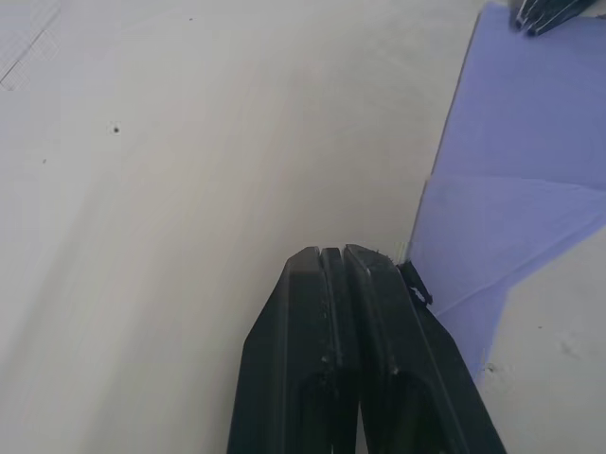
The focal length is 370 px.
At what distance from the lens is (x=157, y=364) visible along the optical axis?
0.309 ft

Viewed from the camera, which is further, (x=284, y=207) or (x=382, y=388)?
(x=284, y=207)

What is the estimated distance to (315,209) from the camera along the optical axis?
0.112m

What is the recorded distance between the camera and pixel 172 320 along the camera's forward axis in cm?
9.9

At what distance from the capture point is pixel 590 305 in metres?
0.090

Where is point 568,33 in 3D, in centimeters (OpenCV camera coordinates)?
(9.4, -6.9, 13.1)

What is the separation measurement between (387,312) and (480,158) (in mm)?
72

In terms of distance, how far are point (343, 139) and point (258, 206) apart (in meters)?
0.036

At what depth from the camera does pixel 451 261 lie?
3.76 inches

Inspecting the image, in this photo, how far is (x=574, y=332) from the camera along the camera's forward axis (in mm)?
89

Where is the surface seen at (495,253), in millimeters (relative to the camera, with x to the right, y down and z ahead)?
(50, 7, 95)

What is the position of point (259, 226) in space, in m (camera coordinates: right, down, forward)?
(-0.013, 0.000, 0.111)

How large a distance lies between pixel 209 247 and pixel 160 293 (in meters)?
0.019

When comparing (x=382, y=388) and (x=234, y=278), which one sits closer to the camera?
(x=382, y=388)

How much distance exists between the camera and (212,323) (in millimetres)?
98

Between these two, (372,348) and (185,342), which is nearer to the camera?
(372,348)

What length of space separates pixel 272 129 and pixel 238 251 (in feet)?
0.149

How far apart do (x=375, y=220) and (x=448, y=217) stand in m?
0.020

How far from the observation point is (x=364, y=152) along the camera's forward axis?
11.9cm

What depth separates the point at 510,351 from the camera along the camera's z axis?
0.290 feet

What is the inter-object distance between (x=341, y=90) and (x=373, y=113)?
0.051 ft
